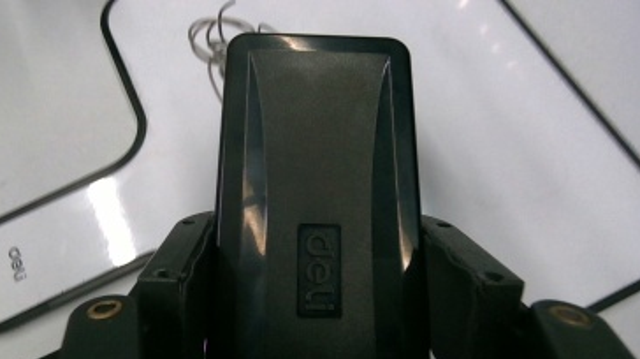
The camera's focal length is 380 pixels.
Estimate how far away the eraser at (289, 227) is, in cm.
7.9
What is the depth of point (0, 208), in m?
0.151
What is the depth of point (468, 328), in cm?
6.3
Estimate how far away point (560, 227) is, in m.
0.135
